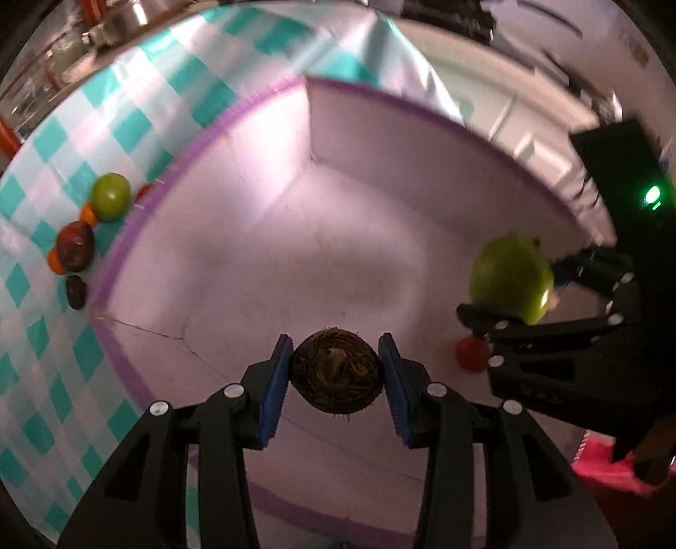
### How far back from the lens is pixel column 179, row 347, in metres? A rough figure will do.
0.19

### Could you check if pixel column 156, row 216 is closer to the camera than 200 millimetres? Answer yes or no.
Yes

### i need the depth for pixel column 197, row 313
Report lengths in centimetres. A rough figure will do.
22

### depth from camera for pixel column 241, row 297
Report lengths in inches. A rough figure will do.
9

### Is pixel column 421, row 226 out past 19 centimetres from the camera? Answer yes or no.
Yes

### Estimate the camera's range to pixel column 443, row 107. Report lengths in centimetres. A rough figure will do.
21

